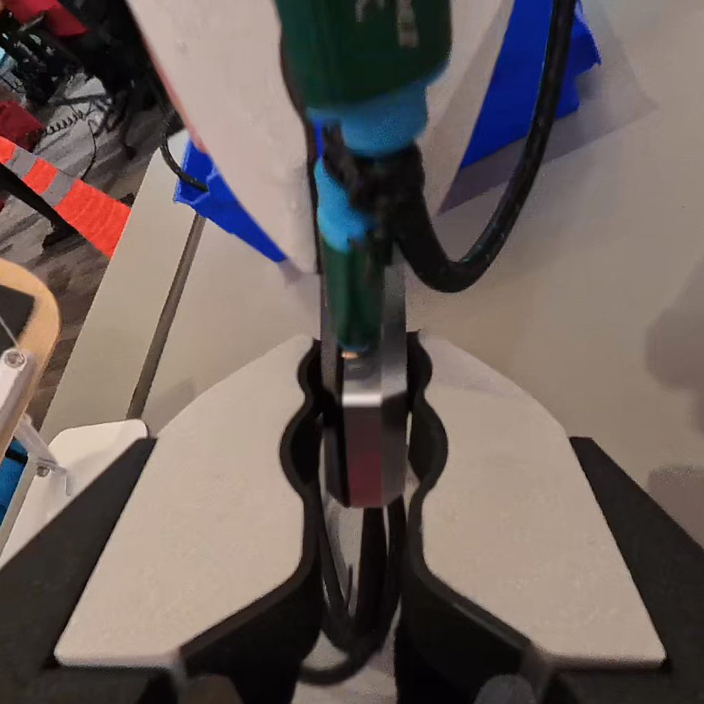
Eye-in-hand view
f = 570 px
Who is nearer to the camera, the point at (427, 185) or the point at (19, 90)? Answer: the point at (427, 185)
What distance separates the point at (467, 638) from the camera? I need it in m. Answer: ~0.065m
how far is the point at (467, 638) from the point at (559, 659) in real life
I need it in m. Answer: ~0.010m
